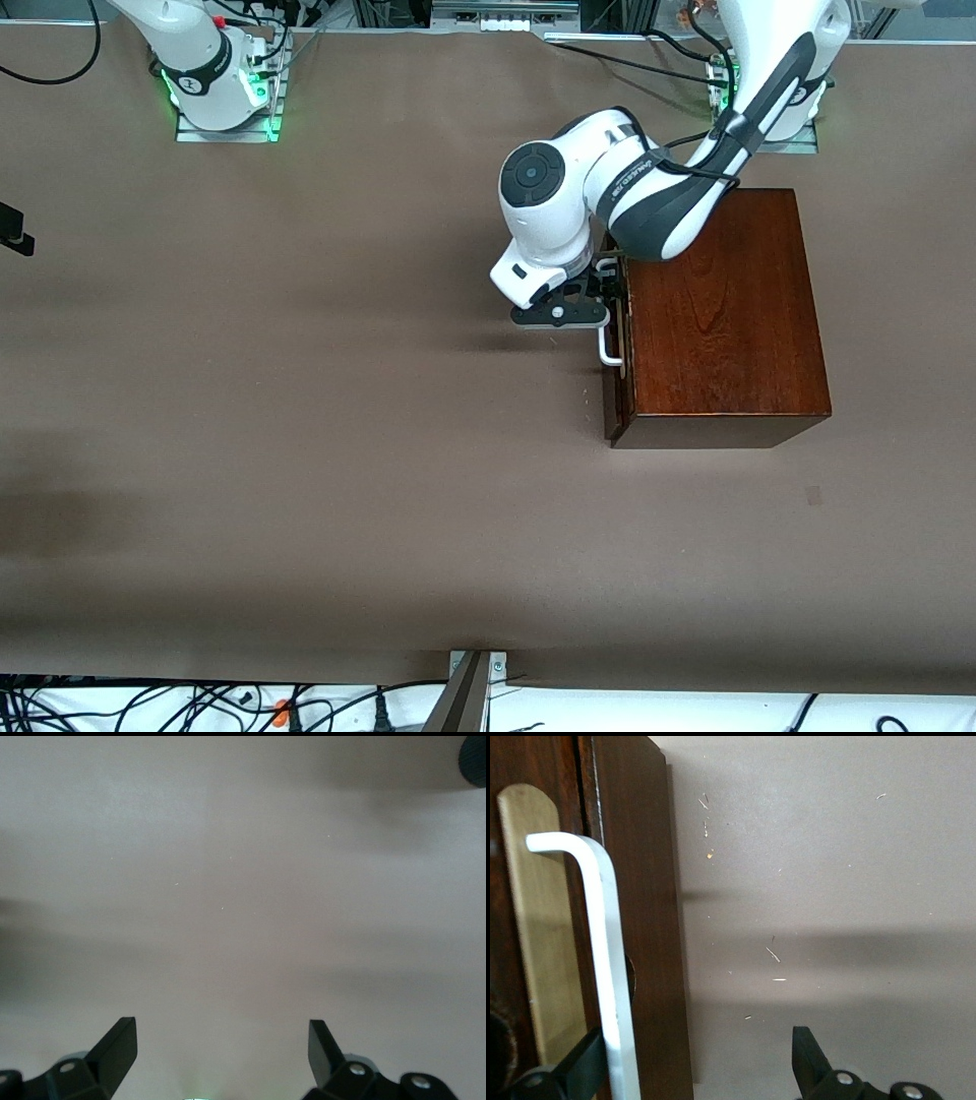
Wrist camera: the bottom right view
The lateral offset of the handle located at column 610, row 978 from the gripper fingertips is 3.5 centimeters left.
